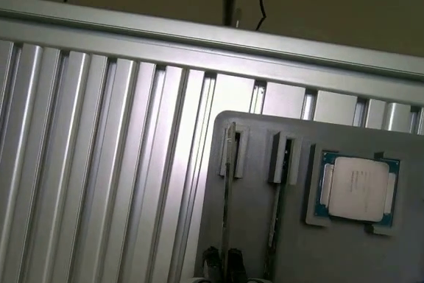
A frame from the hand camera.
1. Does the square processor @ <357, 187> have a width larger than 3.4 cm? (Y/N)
Y.
